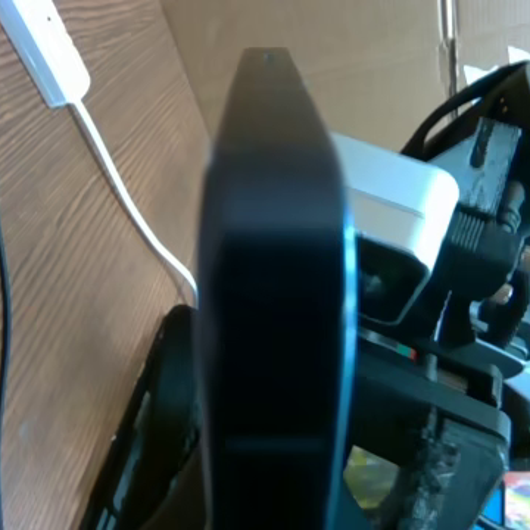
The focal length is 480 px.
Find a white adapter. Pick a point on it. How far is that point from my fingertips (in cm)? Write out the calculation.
Where the fingertips would meet: at (268, 435), depth ≈ 9.5 cm
White adapter: at (52, 43), depth ≈ 43.9 cm
Ahead = object depth - fingertip depth = 43.9 - 9.5 = 34.4 cm
Right of the fingertips ≈ -20.4 cm
Down from the fingertips ≈ -24.0 cm
Straight-line distance = √(ahead² + right² + down²) = √(34.4² + (-20.4)² + (-24.0)²) = 46.6 cm
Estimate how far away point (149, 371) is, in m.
0.557
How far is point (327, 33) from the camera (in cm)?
74.9
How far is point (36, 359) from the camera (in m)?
0.399
